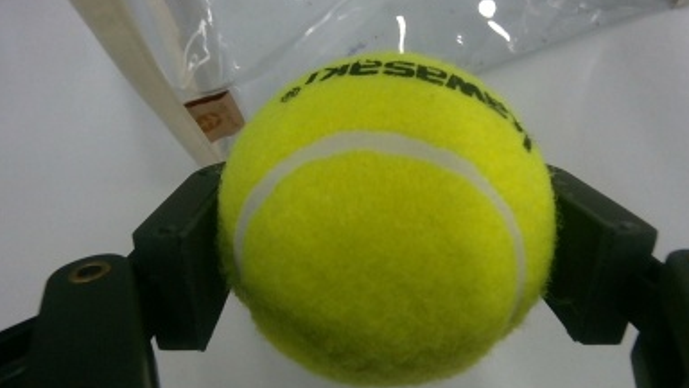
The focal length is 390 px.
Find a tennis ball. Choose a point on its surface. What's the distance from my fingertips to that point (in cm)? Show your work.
Where the fingertips would meet: pixel (378, 216), depth ≈ 11.2 cm
Tennis ball: pixel (386, 207), depth ≈ 6.3 cm
Forward = object depth − fingertip depth = 6.3 − 11.2 = -4.9 cm
Right of the fingertips ≈ -0.3 cm
Down from the fingertips ≈ -0.4 cm
Straight-line distance = √(forward² + right² + down²) = √((-4.9)² + (-0.3)² + (-0.4)²) = 4.9 cm
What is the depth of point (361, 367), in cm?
6.7
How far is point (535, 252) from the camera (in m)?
0.069
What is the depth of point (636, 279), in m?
0.072
